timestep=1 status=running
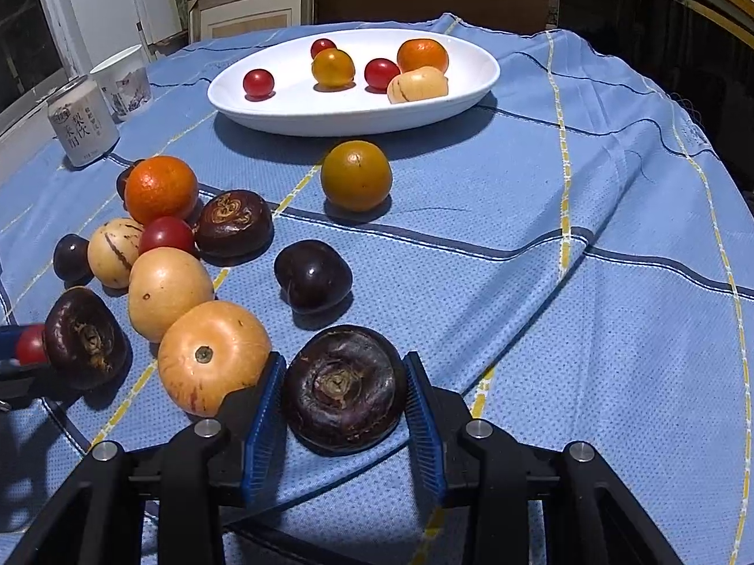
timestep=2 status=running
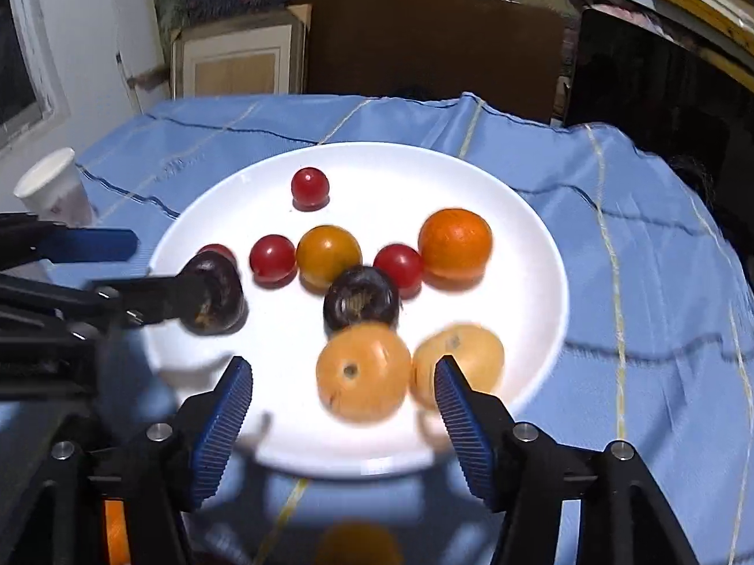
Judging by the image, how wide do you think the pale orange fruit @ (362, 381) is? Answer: approximately 0.043 m
